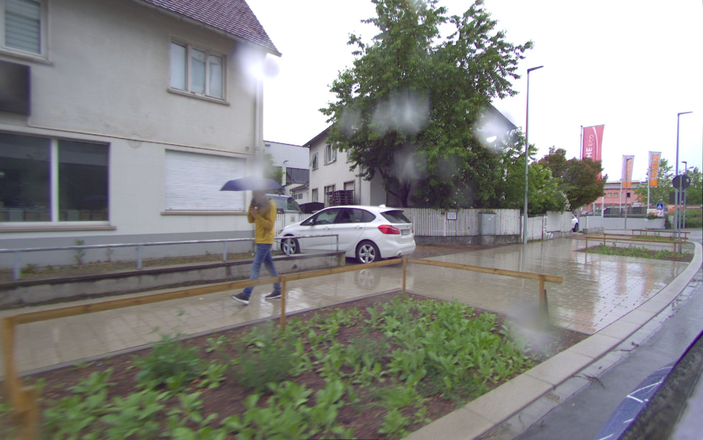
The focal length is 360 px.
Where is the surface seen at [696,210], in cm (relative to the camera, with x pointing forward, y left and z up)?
(4757, -4584, 66)

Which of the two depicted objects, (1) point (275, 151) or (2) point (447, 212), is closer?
(2) point (447, 212)

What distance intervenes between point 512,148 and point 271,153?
38.5 m

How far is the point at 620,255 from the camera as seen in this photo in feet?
43.4

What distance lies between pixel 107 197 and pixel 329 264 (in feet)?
19.1

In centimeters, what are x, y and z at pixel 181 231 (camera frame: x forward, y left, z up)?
(1024, 467, -42)

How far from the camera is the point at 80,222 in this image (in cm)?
877

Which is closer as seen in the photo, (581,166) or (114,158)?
(114,158)

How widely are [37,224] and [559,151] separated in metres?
26.7

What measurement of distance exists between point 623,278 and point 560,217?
14930 millimetres

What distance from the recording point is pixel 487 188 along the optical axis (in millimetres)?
16539

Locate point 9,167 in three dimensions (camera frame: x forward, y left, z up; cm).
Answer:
(786, 730, 100)

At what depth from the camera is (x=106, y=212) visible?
9.15 meters

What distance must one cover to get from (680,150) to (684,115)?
2.17 m

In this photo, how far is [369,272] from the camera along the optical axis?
826cm

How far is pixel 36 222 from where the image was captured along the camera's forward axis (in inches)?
323

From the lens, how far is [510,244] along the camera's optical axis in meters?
16.5

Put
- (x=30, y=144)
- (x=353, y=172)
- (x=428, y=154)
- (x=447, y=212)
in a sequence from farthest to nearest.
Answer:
(x=353, y=172) → (x=447, y=212) → (x=428, y=154) → (x=30, y=144)

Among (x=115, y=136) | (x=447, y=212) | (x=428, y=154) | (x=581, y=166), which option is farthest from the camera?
(x=581, y=166)

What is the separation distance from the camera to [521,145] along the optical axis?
62.0 ft

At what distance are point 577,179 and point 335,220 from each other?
2026 cm

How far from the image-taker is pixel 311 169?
101 ft
